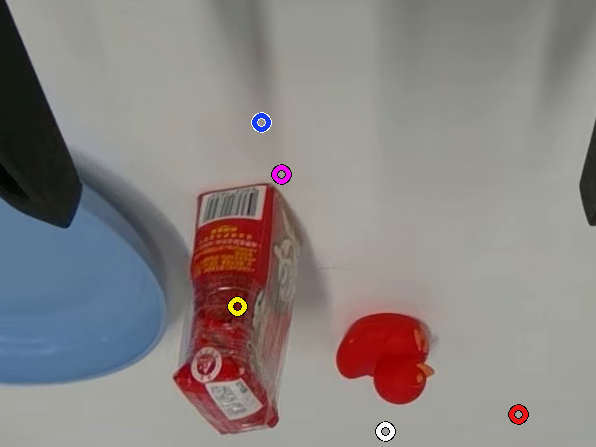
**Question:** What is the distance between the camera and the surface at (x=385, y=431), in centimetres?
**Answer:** I'd say 49.4 centimetres.

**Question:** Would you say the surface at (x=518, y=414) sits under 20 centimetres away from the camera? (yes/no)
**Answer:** No

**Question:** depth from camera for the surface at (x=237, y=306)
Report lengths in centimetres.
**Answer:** I'd say 25.3 centimetres.

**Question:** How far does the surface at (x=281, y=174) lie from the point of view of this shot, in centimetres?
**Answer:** The surface at (x=281, y=174) sits about 28.2 centimetres away.

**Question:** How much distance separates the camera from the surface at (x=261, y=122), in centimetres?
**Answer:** 25.8 centimetres from the camera.

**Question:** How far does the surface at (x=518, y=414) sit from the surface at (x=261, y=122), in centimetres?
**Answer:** Best guess: 31.2 centimetres.

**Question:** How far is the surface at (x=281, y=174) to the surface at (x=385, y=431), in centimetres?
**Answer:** That's roughly 28.2 centimetres.

